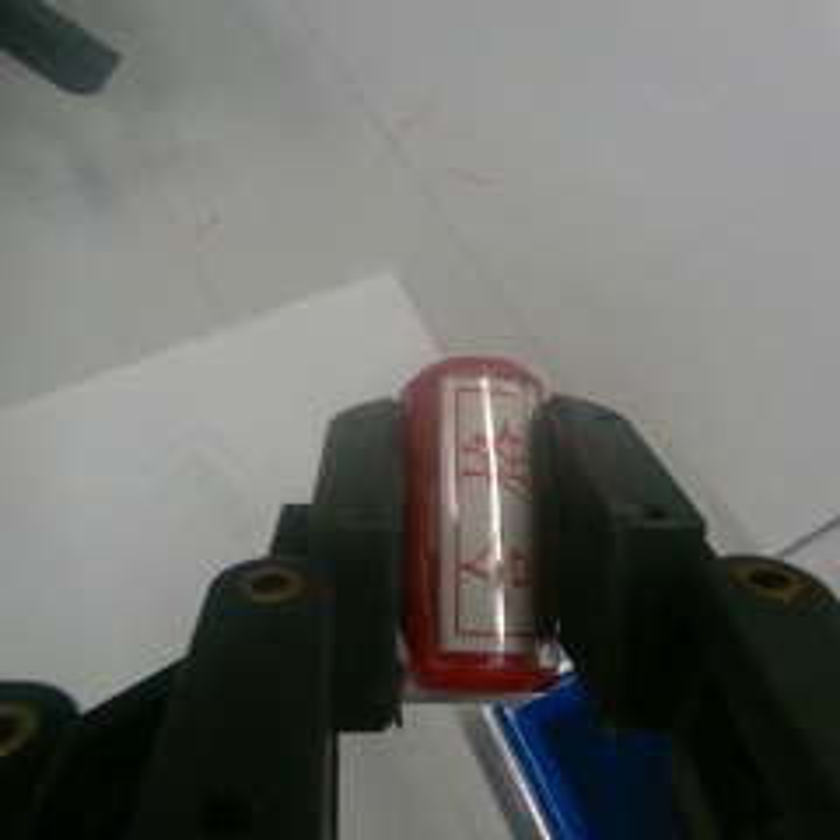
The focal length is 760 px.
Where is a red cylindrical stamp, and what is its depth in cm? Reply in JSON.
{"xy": [470, 400], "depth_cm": 10.2}
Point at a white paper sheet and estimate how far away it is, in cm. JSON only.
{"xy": [131, 477], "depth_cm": 22.4}
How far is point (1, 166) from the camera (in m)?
0.288
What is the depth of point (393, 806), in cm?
18.6
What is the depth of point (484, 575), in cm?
9.1
